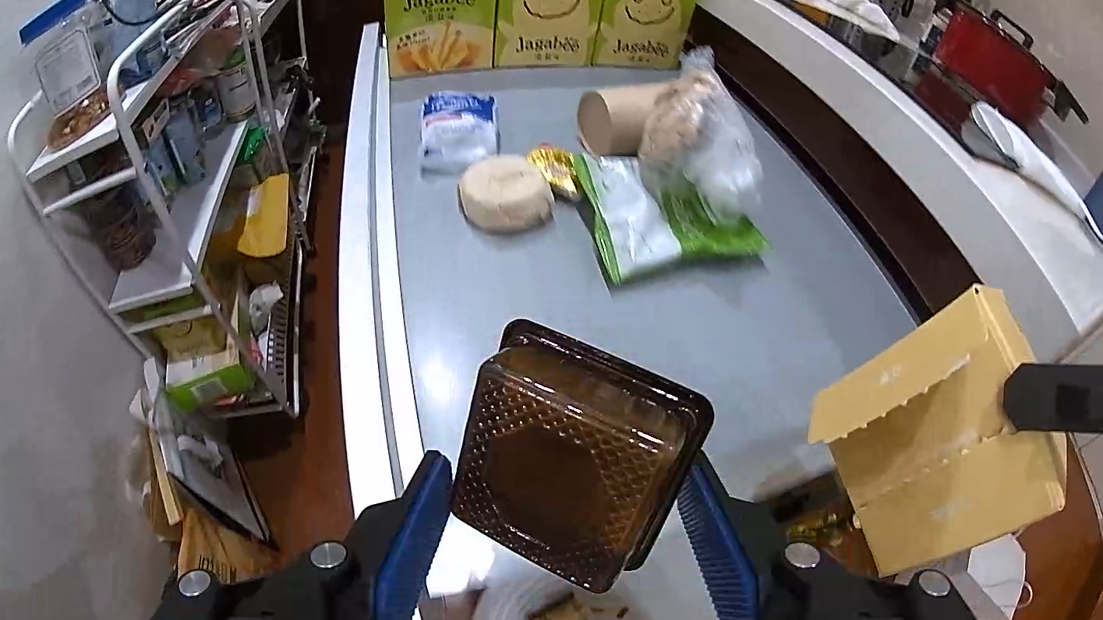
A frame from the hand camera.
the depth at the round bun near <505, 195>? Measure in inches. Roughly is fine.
about 11 in
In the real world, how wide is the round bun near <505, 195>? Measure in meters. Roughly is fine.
about 0.05 m
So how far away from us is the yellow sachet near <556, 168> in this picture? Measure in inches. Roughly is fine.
about 12 in
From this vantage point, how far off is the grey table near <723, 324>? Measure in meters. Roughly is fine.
about 0.27 m
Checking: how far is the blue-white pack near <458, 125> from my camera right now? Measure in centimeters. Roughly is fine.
about 30 cm
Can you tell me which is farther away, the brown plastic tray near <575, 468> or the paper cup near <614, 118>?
the paper cup
